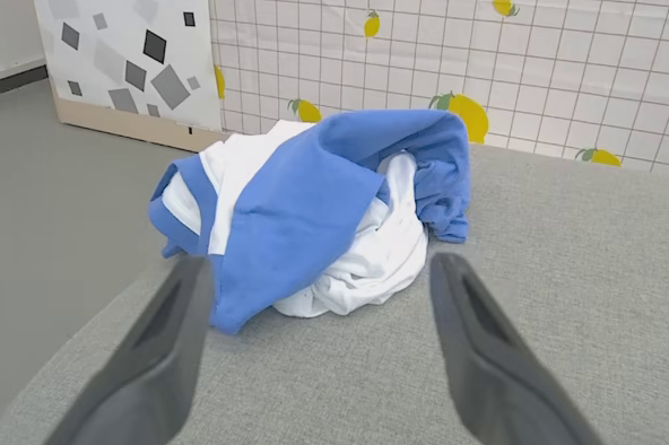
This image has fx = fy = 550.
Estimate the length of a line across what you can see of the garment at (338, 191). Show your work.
Physical span ≈ 19.8 cm
Edge pixels: (188, 252), (465, 140)
Span in pixels = √((465 − 188)² + (252 − 140)²) = 299 px
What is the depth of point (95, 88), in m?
1.440
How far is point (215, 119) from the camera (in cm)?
131.6
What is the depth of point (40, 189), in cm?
126.8
